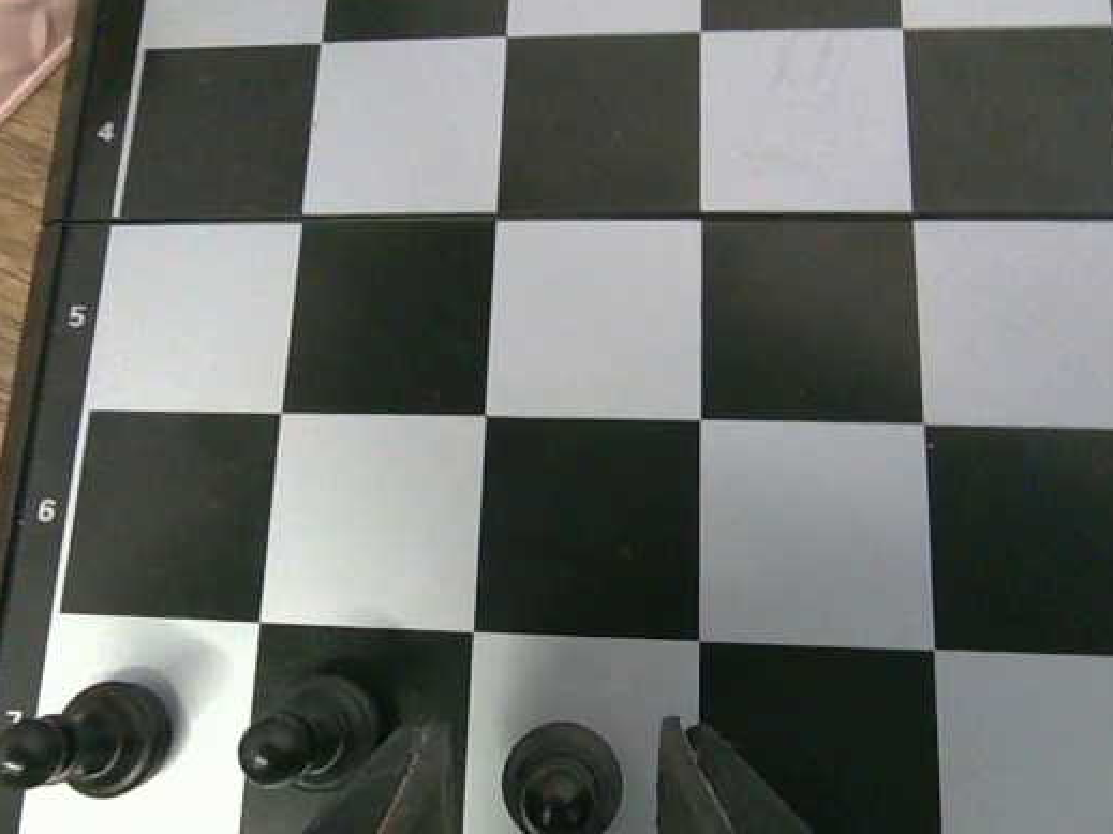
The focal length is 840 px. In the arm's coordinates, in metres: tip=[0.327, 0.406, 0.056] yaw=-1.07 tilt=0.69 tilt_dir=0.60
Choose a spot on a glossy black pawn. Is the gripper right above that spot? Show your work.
Glossy black pawn: pixel (565, 779)
Spot straight below the gripper: (557, 768)
Error right in the picture ≈ 0.000 m
Error up in the picture ≈ -0.001 m
Picture right, in the arm's axes = (cos(yaw), sin(yaw)) = (cos(-1.07), sin(-1.07)) = (0.480, -0.877)
Picture up, in the arm's axes = (-sin(yaw), cos(yaw)) = (0.877, 0.480)
Move = error right · picture right + error up · picture up = 0.000 · (0.480, -0.877) + (-0.001) · (0.877, 0.480) = (-0.001, 0.000) m
Target = tip + move = (0.327, 0.406) + (-0.001, 0.000) = (0.326, 0.406) m
Distance to move = √((-0.001)² + 0.000²) = 0.001 m
Lined up (within 0.02 m)? 0.001 < 0.02, so yes
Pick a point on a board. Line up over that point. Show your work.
Board: pixel (612, 346)
Spot straight below the gripper: (557, 768)
Error right in the picture ≈ 0.007 m
Error up in the picture ≈ 0.059 m
Picture right, in the arm's axes = (cos(yaw), sin(yaw)) = (cos(-1.07), sin(-1.07)) = (0.480, -0.877)
Picture up, in the arm's axes = (-sin(yaw), cos(yaw)) = (0.877, 0.480)
Move = error right · picture right + error up · picture up = 0.007 · (0.480, -0.877) + 0.059 · (0.877, 0.480) = (0.055, 0.022) m
Target = tip + move = (0.327, 0.406) + (0.055, 0.022) = (0.382, 0.428) m
Distance to move = √(0.055² + 0.022²) = 0.059 m
Already lined up (within 0.02 m)? 0.059 ≥ 0.02, so no
